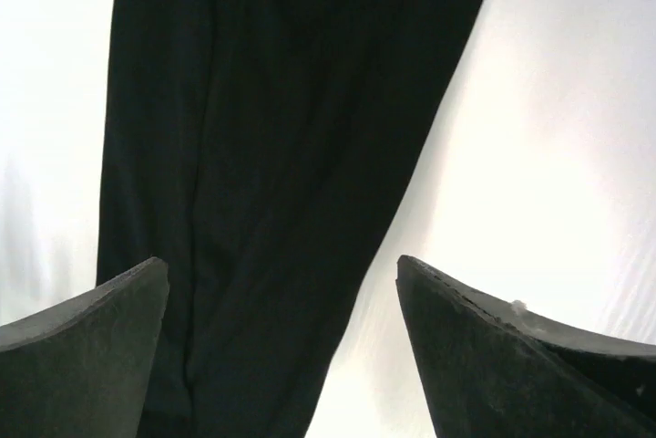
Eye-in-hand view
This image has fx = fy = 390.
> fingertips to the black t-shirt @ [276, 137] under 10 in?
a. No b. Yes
b
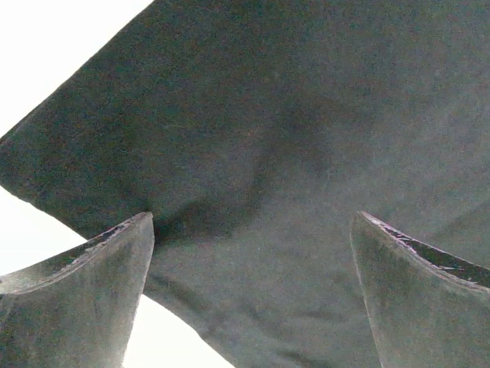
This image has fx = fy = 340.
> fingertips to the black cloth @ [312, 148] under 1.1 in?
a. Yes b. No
b
